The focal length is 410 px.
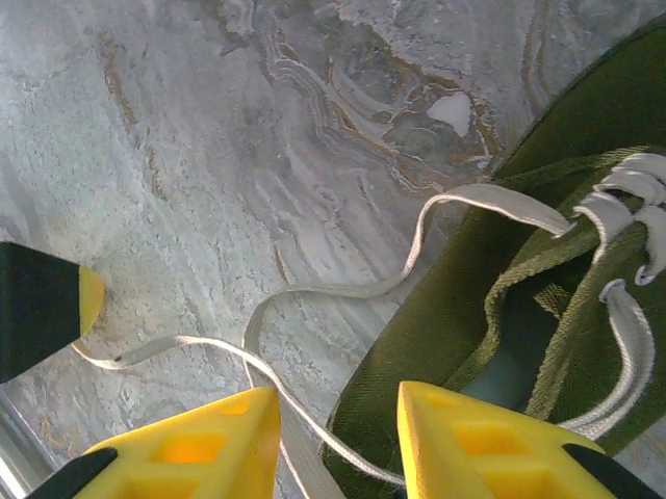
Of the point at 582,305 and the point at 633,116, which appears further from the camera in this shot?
the point at 633,116

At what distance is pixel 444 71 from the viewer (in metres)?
0.19

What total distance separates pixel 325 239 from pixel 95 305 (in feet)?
0.40

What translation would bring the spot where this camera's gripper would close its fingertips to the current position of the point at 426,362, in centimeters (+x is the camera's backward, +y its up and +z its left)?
(-5.2, -0.5, -3.2)

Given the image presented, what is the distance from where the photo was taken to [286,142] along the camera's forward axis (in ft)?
0.70

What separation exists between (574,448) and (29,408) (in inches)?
11.84

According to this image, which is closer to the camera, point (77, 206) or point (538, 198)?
point (538, 198)

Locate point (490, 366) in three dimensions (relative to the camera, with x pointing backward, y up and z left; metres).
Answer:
(-0.135, -0.039, -0.052)

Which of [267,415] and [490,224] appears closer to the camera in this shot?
[267,415]

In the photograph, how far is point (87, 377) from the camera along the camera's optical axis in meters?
0.24

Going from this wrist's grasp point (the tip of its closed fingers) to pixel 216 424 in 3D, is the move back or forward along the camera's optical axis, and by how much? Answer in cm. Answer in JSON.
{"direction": "back", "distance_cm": 2.1}

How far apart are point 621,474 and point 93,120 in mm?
299

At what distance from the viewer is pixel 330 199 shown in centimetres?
20.5

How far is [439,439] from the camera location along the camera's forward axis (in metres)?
0.07

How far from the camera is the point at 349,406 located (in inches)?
6.03

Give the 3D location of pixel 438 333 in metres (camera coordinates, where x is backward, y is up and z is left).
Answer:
(-0.145, -0.030, -0.037)

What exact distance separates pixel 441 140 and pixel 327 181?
59mm

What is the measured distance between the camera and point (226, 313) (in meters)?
0.22

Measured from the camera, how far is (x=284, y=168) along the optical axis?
0.21m

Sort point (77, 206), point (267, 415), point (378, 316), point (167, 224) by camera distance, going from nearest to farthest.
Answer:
1. point (267, 415)
2. point (378, 316)
3. point (167, 224)
4. point (77, 206)

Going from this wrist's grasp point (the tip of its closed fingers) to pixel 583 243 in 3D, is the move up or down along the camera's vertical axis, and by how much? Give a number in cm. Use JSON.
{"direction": "up", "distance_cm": 3.7}

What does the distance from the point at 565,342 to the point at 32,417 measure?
0.966 feet

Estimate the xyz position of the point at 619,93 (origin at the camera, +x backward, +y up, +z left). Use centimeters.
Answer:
(-14.2, 5.5, -10.0)

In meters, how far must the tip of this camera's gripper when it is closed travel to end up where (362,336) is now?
0.10

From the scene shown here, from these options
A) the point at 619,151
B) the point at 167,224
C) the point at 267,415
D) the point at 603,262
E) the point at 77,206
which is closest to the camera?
the point at 267,415

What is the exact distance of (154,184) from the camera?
237 millimetres
